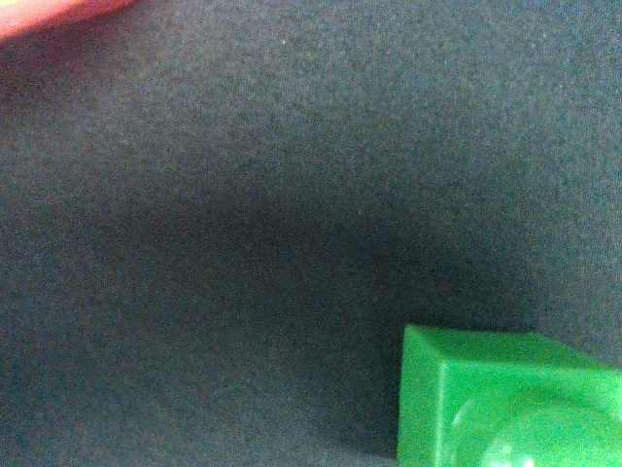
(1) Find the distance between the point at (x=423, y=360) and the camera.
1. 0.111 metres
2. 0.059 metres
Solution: 1. 0.111 metres
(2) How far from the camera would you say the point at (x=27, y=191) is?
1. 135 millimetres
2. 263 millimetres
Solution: 1. 135 millimetres
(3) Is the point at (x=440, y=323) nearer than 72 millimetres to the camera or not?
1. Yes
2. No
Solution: 2. No
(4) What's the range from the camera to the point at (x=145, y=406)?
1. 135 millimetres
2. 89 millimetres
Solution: 1. 135 millimetres
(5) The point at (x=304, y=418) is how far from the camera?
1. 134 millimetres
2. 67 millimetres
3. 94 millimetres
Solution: 1. 134 millimetres
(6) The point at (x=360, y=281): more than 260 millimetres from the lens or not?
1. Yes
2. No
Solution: 2. No
